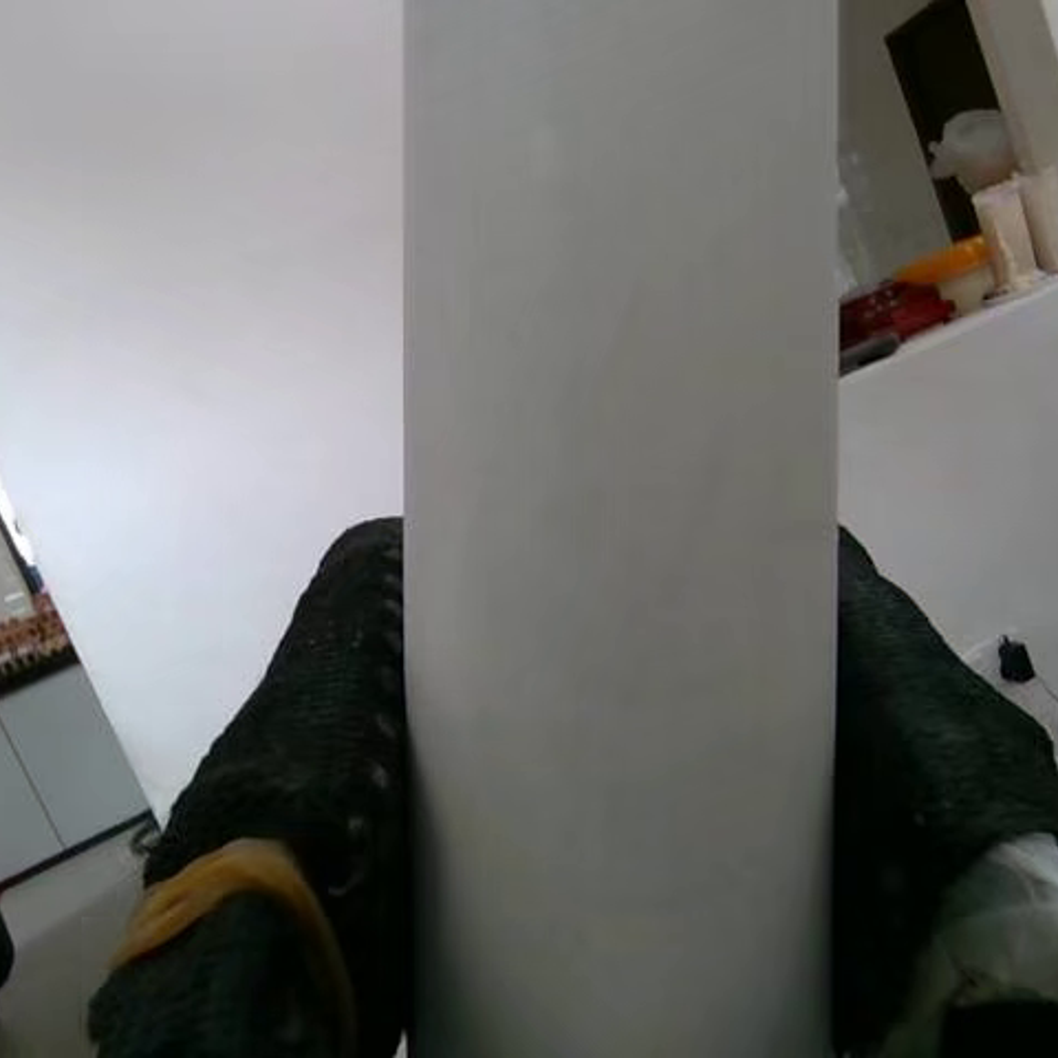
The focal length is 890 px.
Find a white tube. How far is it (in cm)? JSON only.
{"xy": [622, 530], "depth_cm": 5.7}
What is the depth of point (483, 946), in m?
0.062
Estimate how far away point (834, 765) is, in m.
0.064
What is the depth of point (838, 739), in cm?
6.5
